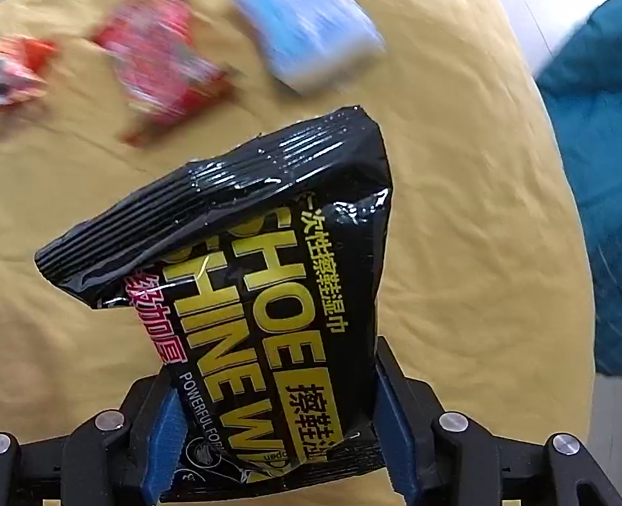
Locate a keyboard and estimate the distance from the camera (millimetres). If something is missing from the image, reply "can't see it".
can't see it
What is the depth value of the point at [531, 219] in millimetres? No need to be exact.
239 mm.
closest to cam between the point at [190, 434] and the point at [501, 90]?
The point at [190, 434].
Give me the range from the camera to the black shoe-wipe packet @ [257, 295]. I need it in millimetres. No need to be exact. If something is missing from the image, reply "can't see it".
88 mm.
